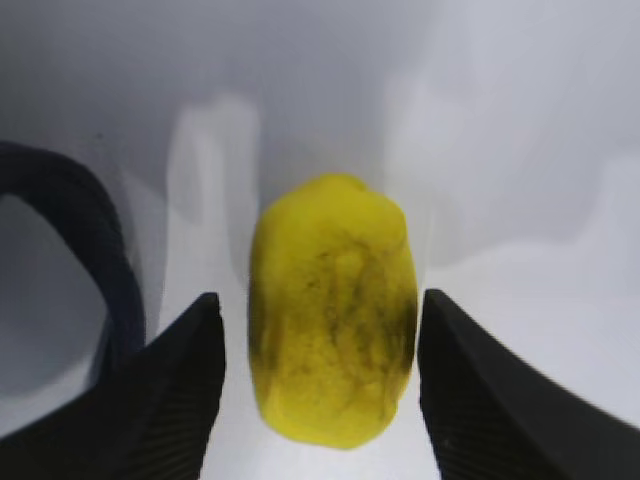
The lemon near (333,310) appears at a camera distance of 4.2 inches.
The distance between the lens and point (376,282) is 4.4 inches.
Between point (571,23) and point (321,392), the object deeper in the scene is point (571,23).
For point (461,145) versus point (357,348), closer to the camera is point (357,348).
